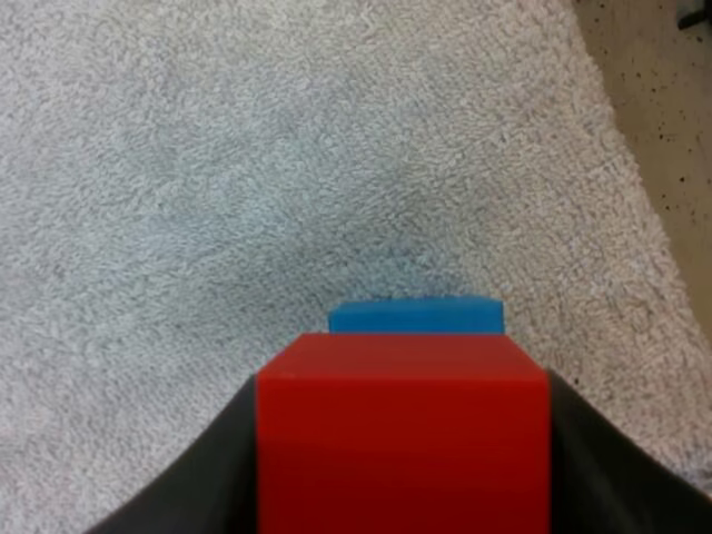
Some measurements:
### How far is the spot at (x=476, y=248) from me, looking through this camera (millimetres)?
Estimated at 191 millimetres.

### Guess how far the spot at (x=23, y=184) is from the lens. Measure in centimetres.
The spot at (x=23, y=184) sits about 18.7 centimetres away.

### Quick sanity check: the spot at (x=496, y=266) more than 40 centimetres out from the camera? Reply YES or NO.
NO

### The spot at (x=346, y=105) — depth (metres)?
0.189 metres.

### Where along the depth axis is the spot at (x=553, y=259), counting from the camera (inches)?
About 7.5 inches.

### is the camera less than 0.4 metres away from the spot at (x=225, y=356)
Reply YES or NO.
YES

